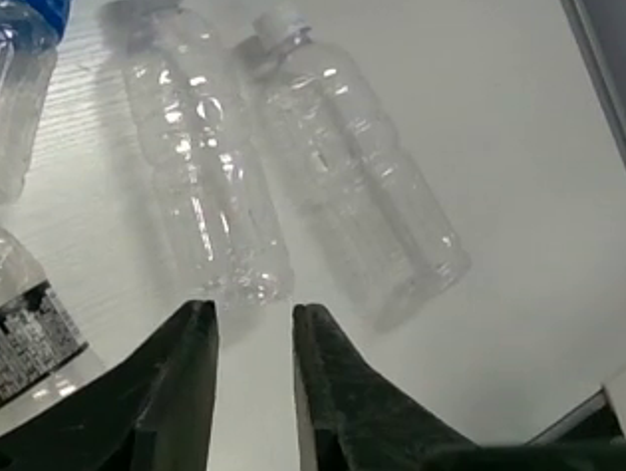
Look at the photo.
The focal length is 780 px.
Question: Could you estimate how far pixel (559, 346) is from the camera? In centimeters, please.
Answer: 62

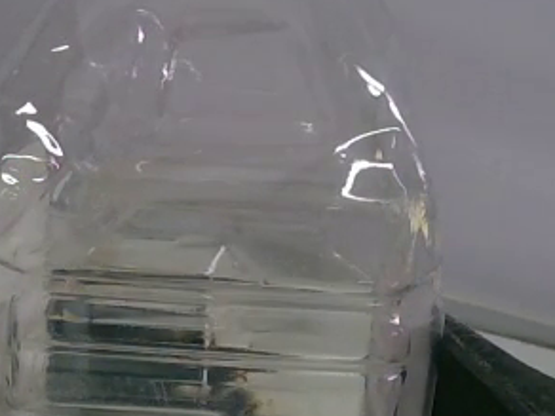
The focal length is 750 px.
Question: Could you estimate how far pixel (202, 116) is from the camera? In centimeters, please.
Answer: 14

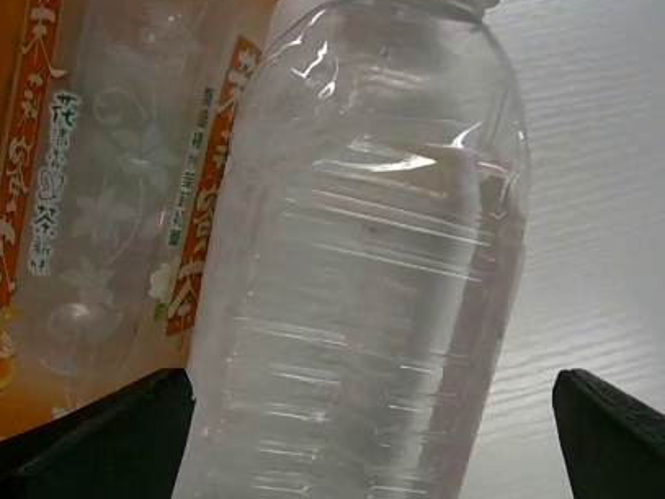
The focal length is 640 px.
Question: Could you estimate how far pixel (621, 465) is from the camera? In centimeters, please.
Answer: 10

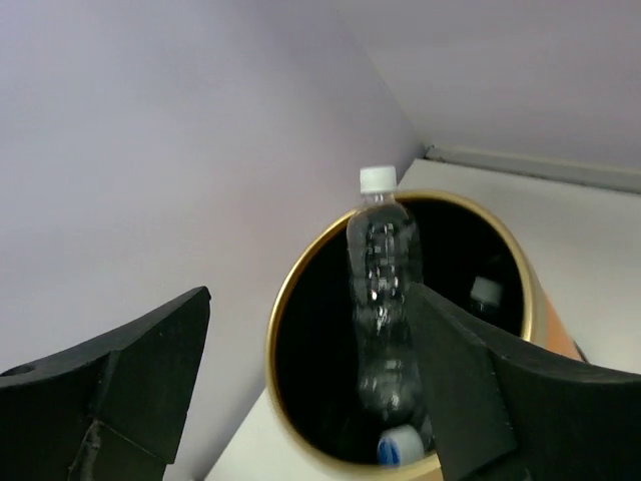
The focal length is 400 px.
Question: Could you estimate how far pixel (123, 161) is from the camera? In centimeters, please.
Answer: 47

